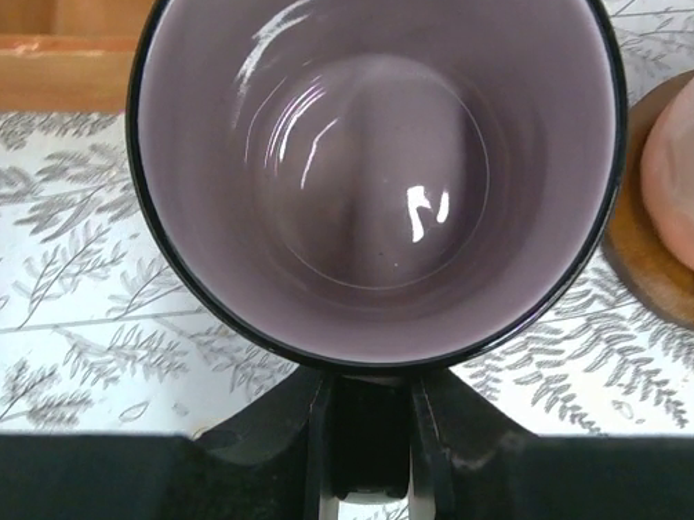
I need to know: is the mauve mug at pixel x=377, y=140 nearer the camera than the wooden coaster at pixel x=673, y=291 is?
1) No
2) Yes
2) Yes
